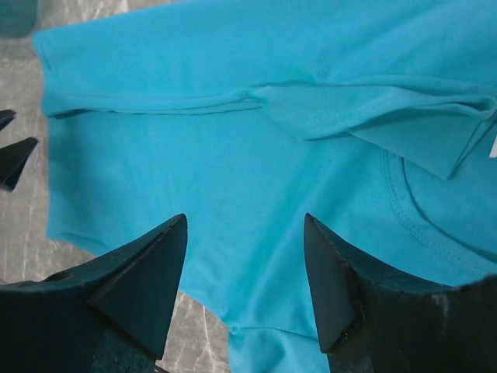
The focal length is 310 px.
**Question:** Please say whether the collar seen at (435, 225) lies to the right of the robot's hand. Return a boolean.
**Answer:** true

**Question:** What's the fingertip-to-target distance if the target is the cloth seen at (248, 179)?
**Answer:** 14.1cm

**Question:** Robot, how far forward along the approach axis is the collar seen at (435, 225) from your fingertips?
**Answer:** 3.5cm

